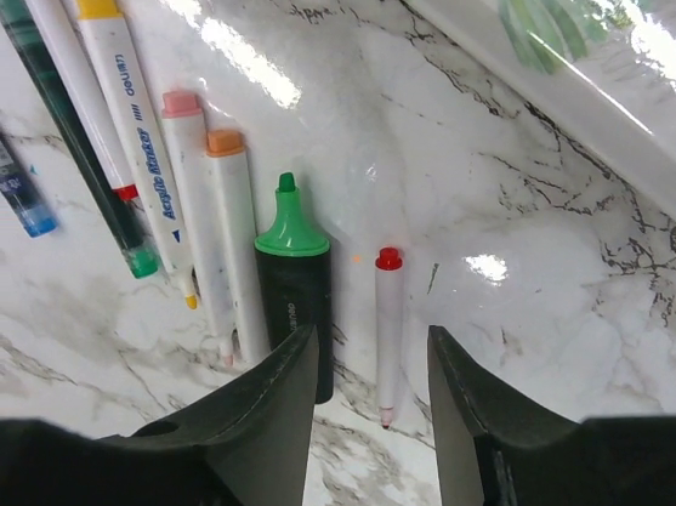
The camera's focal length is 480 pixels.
my fingertips and the slim pen at (114, 205): how far apart? In cm, please. Just the number.
=> 11.0
Gripper aimed at the orange cap at (225, 143), within 2.4cm?
=> no
Compute the lateral displacement of the pink cap at (182, 102) from the center of the fingertips. In cm, please. Just the number. Positive means right.
=> -6.1
If I'm looking through this camera, how far away is the orange cap at (225, 143)? In cm, please. Just the number.
=> 15.7
